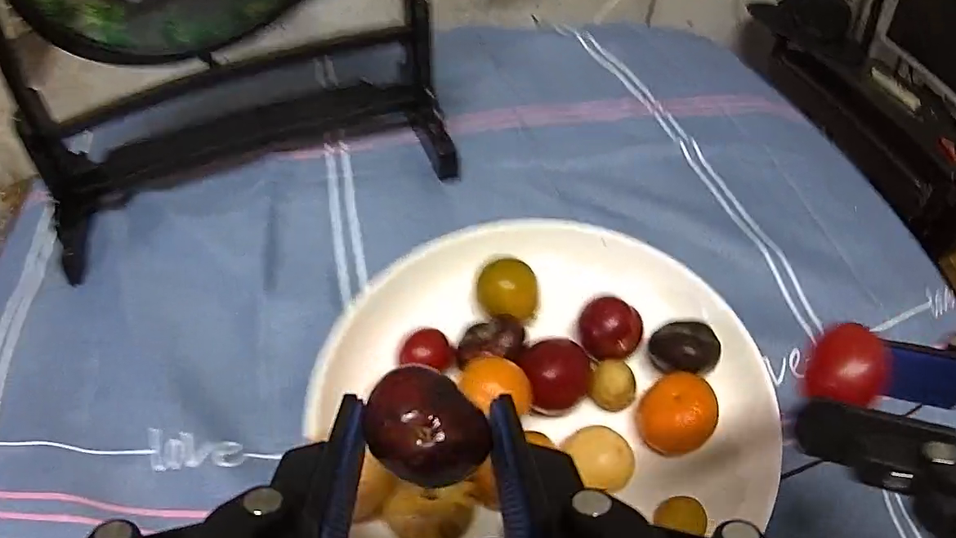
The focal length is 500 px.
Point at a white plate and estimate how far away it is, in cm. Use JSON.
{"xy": [577, 260], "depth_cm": 31.3}
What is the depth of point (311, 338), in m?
0.307
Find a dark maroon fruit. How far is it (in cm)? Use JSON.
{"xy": [499, 338], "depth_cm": 25.7}
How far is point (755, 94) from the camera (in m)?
0.463
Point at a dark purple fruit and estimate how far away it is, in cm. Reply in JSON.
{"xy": [426, 433], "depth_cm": 10.4}
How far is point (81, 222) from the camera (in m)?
0.378
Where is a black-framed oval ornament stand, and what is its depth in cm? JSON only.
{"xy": [122, 28], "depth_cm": 29.7}
